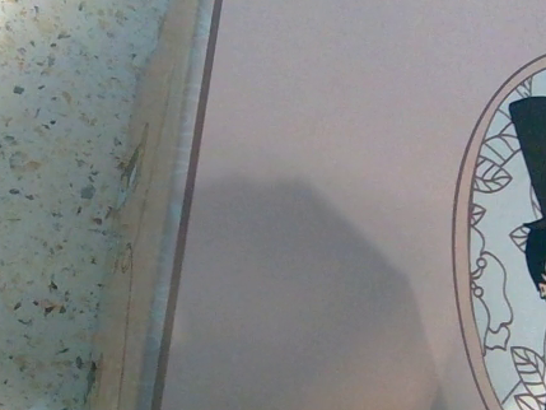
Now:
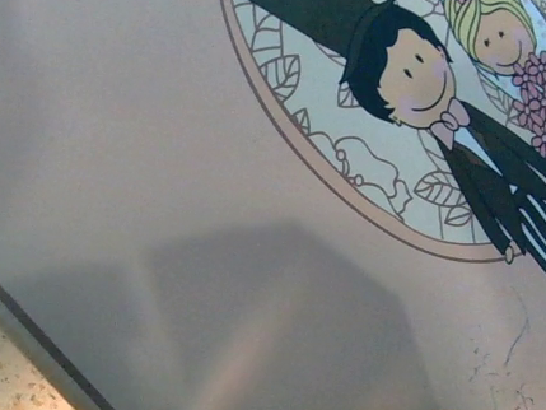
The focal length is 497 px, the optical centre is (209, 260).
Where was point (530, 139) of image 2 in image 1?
out of view
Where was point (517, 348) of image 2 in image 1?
out of view
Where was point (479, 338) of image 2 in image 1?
out of view
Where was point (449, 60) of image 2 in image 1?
out of view
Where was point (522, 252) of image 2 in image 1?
out of view
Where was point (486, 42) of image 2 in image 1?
out of view
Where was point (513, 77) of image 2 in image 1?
out of view
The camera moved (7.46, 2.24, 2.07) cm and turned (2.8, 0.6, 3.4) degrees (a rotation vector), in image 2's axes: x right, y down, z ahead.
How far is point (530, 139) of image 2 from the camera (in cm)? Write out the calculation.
In image 1: out of view, so can't triangulate
Depth by eye ~ 13.1 cm
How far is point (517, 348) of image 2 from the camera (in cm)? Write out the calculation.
In image 1: out of view, so can't triangulate
Depth by eye ~ 11.9 cm
